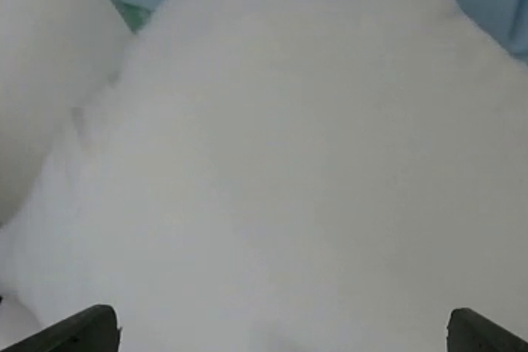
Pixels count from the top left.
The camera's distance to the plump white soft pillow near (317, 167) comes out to 10 inches.
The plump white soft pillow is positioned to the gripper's right.
